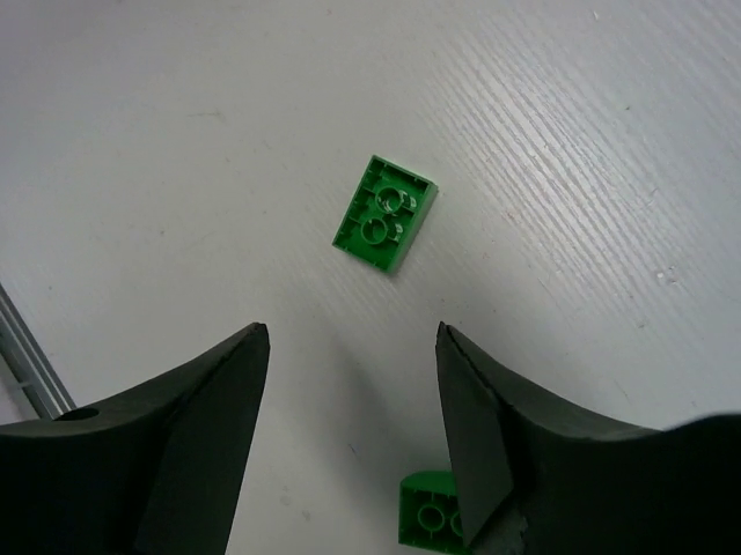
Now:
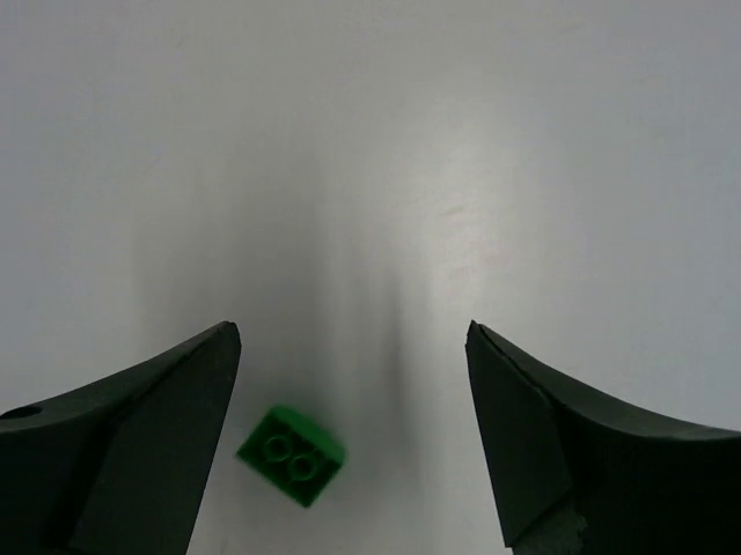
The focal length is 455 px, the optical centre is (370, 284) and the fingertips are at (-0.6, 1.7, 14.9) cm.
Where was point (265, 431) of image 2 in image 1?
[412, 505]
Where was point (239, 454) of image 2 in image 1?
[403, 541]
